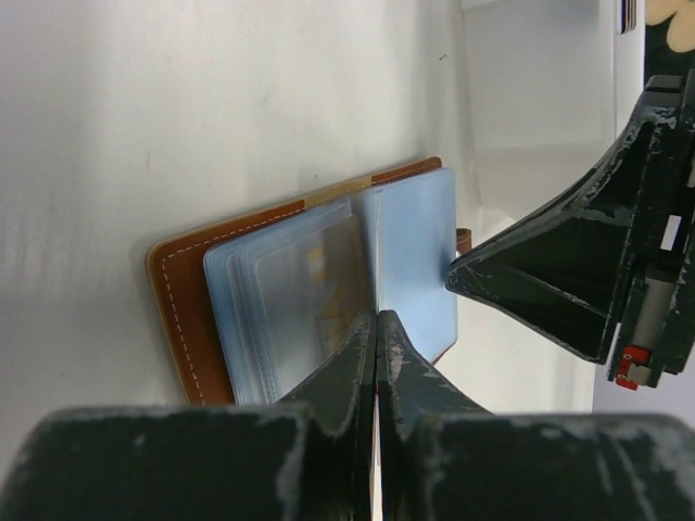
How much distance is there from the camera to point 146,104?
4.93 inches

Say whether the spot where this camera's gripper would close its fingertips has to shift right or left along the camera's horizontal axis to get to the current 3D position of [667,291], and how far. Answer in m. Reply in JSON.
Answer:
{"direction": "right", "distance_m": 0.092}

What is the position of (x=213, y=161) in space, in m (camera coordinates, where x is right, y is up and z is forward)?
(-0.039, 0.029, 0.142)

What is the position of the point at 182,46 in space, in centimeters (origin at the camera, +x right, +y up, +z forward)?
(-4.5, 5.9, 13.2)

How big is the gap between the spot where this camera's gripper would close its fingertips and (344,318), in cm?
2.9

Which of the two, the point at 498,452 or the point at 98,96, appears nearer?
the point at 498,452

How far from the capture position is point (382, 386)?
86 millimetres

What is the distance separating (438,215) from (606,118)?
0.333 ft

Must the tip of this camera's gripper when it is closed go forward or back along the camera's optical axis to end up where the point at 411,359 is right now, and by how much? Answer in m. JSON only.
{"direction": "back", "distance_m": 0.050}

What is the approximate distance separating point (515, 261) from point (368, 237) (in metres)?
0.065

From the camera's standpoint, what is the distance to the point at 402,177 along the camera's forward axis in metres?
0.215

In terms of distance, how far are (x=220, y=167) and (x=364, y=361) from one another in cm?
7.8

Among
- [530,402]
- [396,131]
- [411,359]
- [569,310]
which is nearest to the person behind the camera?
[411,359]

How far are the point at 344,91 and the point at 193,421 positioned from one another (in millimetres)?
171

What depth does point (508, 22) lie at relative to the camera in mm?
243

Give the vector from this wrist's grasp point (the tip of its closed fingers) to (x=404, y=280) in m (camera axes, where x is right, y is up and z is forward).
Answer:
(0.015, 0.010, 0.053)

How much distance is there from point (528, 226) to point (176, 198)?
133 millimetres

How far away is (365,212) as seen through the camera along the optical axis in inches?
7.16

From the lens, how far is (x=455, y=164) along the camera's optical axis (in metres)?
0.264

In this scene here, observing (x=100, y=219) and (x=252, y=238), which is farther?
(x=252, y=238)

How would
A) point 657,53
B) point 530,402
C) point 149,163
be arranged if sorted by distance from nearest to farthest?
point 149,163
point 530,402
point 657,53

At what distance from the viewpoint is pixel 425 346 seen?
0.218 metres

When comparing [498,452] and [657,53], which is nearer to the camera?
[498,452]

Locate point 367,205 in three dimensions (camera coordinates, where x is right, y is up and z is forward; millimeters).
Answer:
(8, 21, 183)

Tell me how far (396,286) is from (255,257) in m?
0.076

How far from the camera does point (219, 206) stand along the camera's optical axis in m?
0.144

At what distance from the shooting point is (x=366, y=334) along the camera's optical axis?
11.7cm
